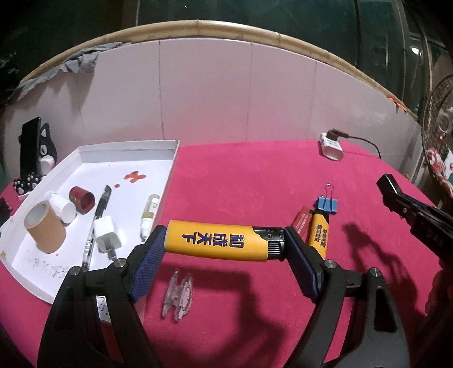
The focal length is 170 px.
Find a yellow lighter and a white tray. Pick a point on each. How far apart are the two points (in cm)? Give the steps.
Yellow lighter: at (208, 240), depth ~ 10.4 cm
White tray: at (92, 168), depth ~ 29.1 cm
Gap in the image plane ~ 27.9 cm
Depth gap = 29.1 - 10.4 = 18.7 cm
Distance = sqrt(gap in the image plane**2 + depth gap**2) = sqrt(27.9**2 + 18.7**2) = 33.6 cm
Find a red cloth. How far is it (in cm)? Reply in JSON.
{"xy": [249, 314], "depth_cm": 11.5}
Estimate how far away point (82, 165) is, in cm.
29.8
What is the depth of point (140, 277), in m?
0.07
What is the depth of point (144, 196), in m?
0.23
